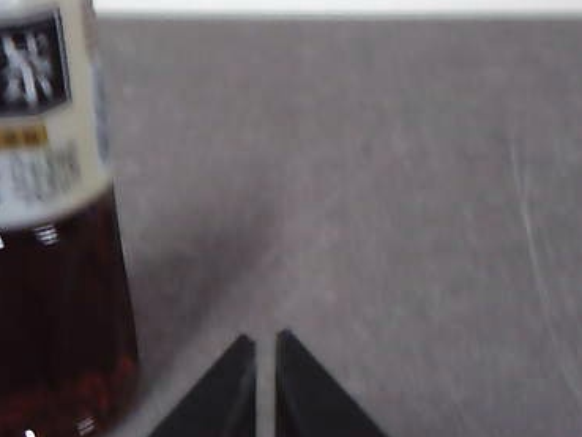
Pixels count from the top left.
Query: depth of the dark oolong bottle at [3, 144]
Result: Roughly 19.1cm.
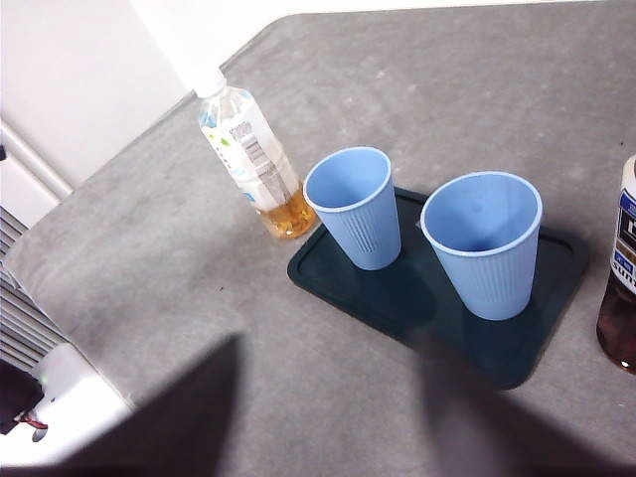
Query: depth of point [556, 443]
Result: Roughly 7.0cm.
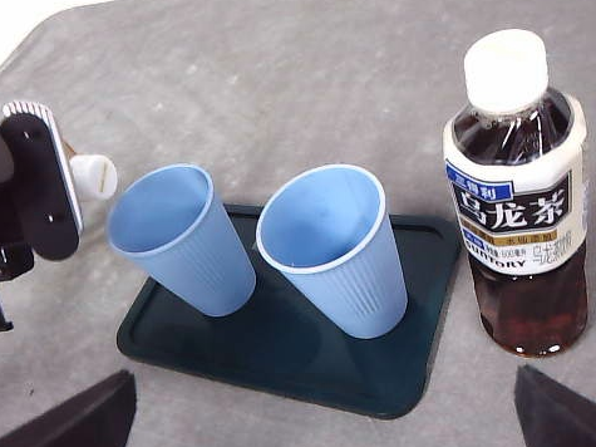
Query: depth of the tray at [289, 352]
Result: Roughly 41.9cm.
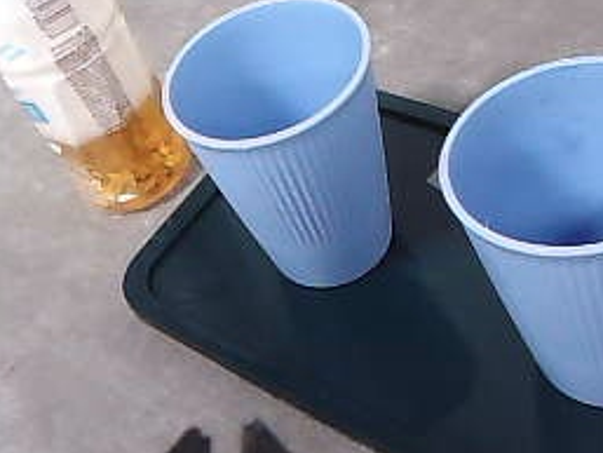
Query: depth of point [491, 151]
Result: Roughly 37.1cm.
